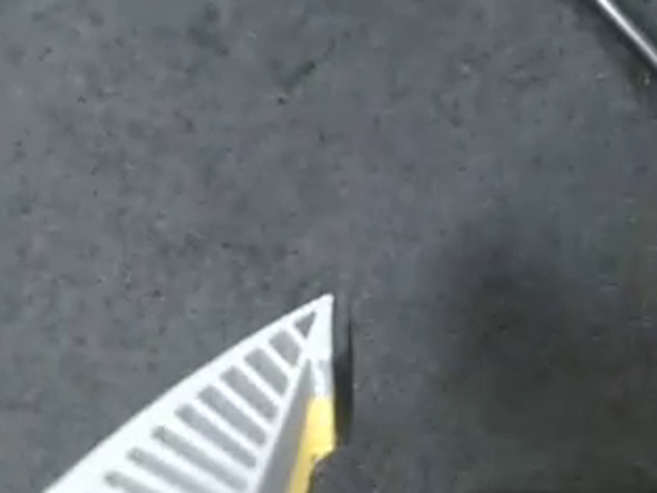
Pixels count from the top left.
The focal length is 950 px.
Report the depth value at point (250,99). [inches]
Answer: 6.0 inches.
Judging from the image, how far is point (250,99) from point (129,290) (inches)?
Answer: 1.5 inches.
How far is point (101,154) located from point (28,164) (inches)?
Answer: 0.5 inches.
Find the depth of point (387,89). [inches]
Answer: 5.9 inches.
